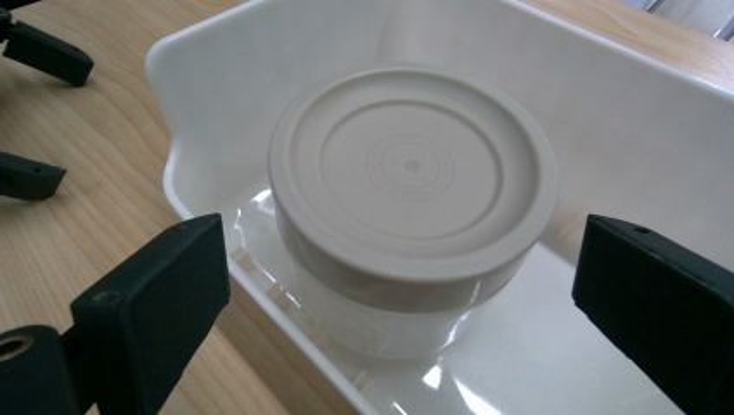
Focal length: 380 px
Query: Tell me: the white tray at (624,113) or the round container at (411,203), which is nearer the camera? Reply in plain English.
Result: The round container.
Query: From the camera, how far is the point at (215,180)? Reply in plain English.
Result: Around 17.4 cm.
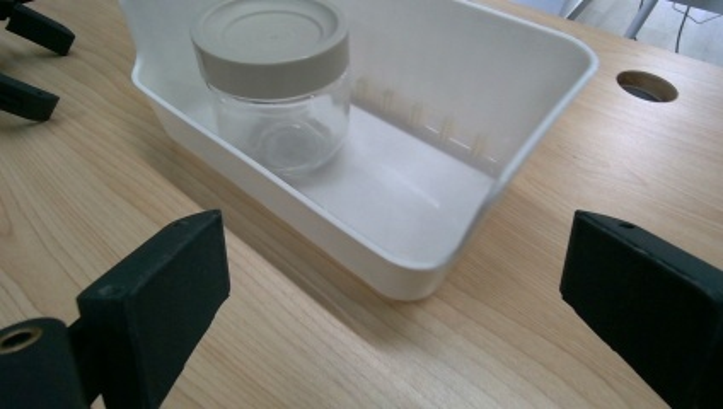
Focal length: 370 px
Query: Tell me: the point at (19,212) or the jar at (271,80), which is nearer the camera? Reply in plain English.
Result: The jar at (271,80).
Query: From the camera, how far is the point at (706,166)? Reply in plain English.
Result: Around 26.1 cm.
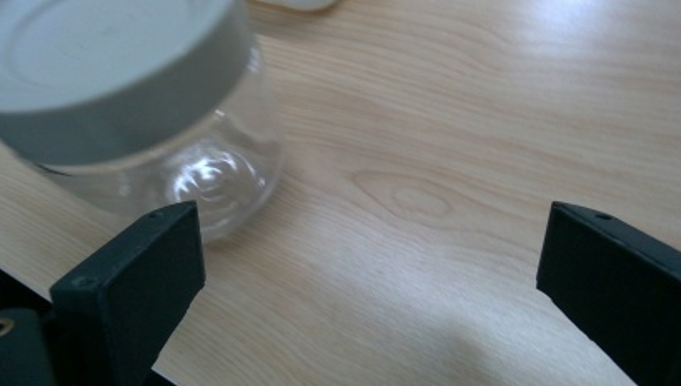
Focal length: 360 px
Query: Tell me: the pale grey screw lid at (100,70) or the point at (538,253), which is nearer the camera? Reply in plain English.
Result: The pale grey screw lid at (100,70).
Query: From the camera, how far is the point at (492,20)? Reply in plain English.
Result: Around 21.8 cm.
